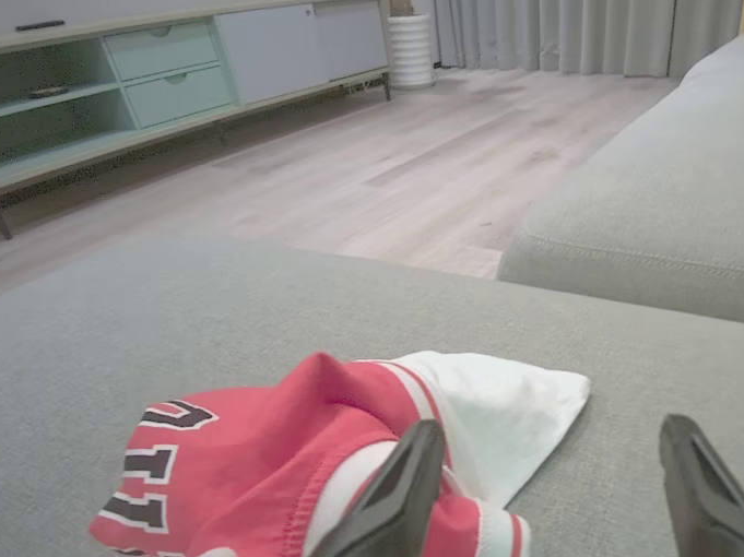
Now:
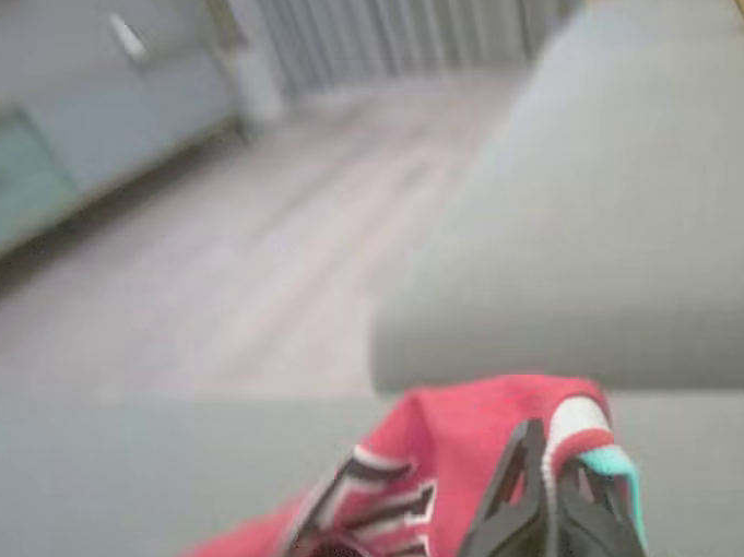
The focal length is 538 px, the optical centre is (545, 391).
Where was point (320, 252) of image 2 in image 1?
[440, 203]
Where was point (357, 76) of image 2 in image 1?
[502, 64]
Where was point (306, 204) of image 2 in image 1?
[434, 161]
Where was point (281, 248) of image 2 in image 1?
[405, 192]
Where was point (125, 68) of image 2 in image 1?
[303, 3]
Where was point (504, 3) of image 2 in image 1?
[656, 24]
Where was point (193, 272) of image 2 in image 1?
[324, 195]
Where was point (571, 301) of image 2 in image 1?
[696, 250]
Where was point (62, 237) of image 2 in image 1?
[211, 142]
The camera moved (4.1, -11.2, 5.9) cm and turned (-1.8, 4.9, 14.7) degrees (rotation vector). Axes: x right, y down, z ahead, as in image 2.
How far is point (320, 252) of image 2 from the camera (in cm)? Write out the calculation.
Same point in image 1: (440, 203)
Lens distortion: small
Corrected for the turn = (440, 203) rotated by (1.8, -4.9, -14.7) degrees = (342, 219)
Shift in y = 219 - 252 = -33 px
Pixels from centre = 219 - 391 = -172 px
Depth = (focal length * move down - pixels from centre * move ahead) / shift = (538 * (-11.2) - (-172) * 5.9) / (-33) = (-6025.6 - (-1014.8)) / (-33) = -5010.8 / (-33) = 151.8 cm
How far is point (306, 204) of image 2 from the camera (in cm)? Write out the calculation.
Same point in image 1: (434, 161)
Lens distortion: small
Corrected for the turn = (434, 161) rotated by (1.8, -4.9, -14.7) degrees = (324, 178)
Shift in y = 178 - 204 = -26 px
Pixels from centre = 178 - 391 = -213 px
Depth = (focal length * move down - pixels from centre * move ahead) / shift = (538 * (-11.2) - (-213) * 5.9) / (-26) = (-6025.6 - (-1256.7)) / (-26) = -4768.9 / (-26) = 183.4 cm
